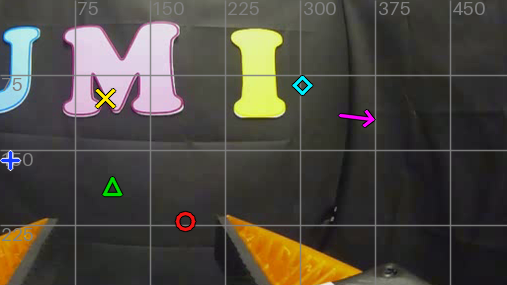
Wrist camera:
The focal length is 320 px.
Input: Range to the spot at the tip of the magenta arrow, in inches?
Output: 38.1
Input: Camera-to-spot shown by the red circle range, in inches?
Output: 34.7
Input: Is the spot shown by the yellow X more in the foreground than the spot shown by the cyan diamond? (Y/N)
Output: Y
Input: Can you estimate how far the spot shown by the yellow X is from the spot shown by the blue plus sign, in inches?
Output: 14.2
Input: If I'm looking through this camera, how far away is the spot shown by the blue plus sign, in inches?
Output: 29.0
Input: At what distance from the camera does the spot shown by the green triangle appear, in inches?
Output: 32.3
